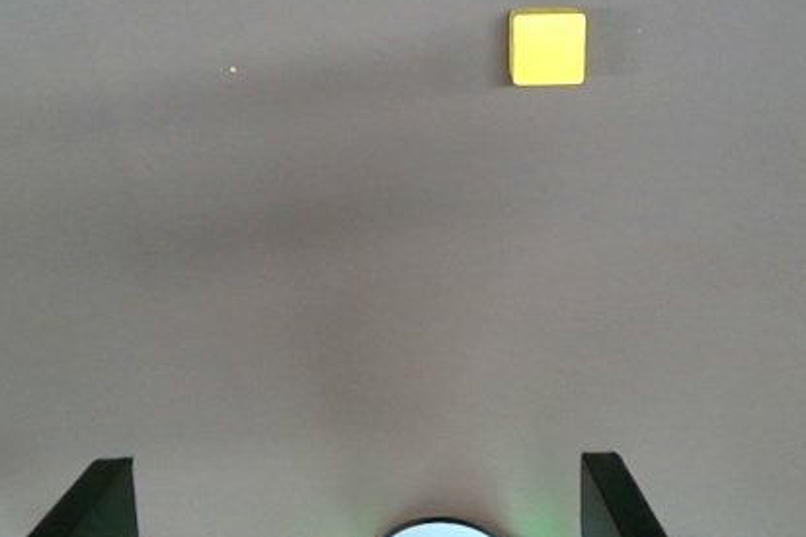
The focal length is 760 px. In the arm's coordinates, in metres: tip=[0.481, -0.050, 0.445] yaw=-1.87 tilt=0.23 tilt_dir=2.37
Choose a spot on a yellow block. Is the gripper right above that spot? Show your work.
Yellow block: at (545, 36)
Spot straight below the gripper: (448, 92)
Error right in the picture ≈ 0.069 m
Error up in the picture ≈ 0.048 m
Picture right, in the arm's axes = (cos(yaw), sin(yaw)) = (cos(-1.87), sin(-1.87)) = (-0.295, -0.956)
Picture up, in the arm's axes = (-sin(yaw), cos(yaw)) = (0.956, -0.295)
Move = error right × picture right + error up × picture up = 0.069 × (-0.295, -0.956) + 0.048 × (0.956, -0.295) = (0.026, -0.080) m
Goal = tip + move = (0.481, -0.050) + (0.026, -0.080) = (0.507, -0.130) m
Distance to move = √(0.026² + (-0.080)²) = 0.084 m
Lined up (within 0.02 m)? 0.084 ≥ 0.02, so no
